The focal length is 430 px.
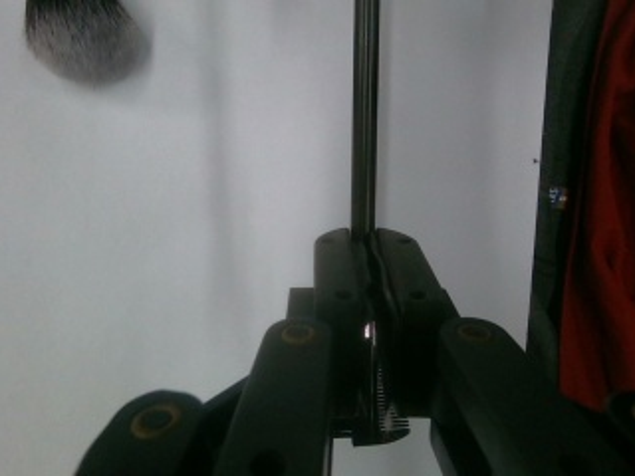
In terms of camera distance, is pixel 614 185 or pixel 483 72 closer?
pixel 483 72

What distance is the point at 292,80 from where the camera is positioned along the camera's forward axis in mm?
166

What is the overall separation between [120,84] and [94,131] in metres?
0.02

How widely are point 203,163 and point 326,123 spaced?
0.05 metres

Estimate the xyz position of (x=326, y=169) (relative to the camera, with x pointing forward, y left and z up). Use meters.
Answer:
(0.166, -0.003, 0.026)

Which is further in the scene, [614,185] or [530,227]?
[614,185]

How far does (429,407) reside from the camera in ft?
0.26

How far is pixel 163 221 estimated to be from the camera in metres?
0.16

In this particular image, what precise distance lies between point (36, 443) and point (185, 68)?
0.15 m

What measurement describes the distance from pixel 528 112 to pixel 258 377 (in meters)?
0.16

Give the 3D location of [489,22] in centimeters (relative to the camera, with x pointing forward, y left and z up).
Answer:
(17.4, -7.0, 8.8)

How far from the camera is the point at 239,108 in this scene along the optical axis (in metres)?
0.16

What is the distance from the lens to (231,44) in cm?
16.3

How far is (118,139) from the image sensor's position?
15.8 cm

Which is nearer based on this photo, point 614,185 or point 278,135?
point 278,135

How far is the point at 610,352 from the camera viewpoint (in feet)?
0.74

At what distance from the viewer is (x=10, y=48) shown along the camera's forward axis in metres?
0.15
